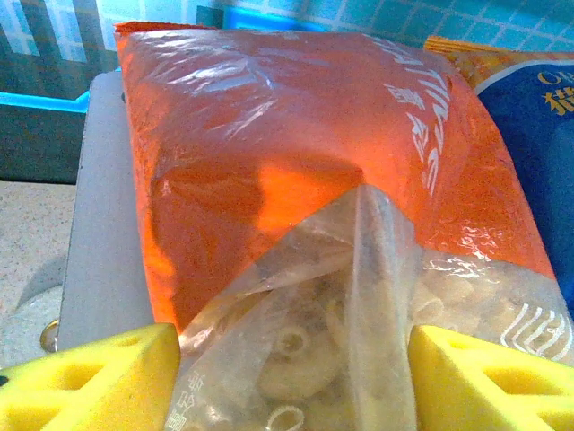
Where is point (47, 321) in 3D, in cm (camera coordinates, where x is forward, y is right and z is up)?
(40.4, -28.0, -12.4)

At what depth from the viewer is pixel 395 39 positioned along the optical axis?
37.9 cm

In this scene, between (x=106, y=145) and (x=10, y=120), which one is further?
(x=10, y=120)

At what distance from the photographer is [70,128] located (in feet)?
1.415

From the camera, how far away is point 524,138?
0.589 ft

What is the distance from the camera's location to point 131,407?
69 mm

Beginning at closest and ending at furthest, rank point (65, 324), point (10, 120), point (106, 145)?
point (65, 324) → point (106, 145) → point (10, 120)

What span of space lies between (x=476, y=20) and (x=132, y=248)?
416 mm

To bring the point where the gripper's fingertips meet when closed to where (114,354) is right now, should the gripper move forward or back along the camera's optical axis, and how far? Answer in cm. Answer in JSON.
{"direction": "back", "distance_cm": 2.1}

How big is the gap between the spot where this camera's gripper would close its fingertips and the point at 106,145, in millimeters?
120

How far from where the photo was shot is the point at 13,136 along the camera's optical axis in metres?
0.431

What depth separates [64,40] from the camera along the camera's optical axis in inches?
13.42

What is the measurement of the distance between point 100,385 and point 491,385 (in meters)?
0.069

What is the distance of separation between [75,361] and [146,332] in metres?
0.016

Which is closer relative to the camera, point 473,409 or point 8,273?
point 473,409

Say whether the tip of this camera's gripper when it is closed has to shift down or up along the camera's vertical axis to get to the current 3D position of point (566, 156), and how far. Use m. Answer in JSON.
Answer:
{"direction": "up", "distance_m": 0.062}

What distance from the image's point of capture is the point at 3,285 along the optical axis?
419mm

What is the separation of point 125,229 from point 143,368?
0.073m

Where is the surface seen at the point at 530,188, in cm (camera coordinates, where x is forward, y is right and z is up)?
(17.4, 12.3, 1.4)

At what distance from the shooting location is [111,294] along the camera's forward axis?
12.0cm

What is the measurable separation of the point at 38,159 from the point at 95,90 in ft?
1.261

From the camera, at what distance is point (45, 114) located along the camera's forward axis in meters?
0.409

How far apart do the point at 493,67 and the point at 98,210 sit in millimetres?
222

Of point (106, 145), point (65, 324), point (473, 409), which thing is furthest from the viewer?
point (106, 145)

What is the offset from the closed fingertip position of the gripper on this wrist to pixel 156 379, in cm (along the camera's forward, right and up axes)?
(-1.3, -3.2, -0.4)

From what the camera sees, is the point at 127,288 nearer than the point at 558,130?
Yes

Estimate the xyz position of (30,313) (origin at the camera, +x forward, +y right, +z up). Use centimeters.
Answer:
(40.3, -29.9, -11.5)
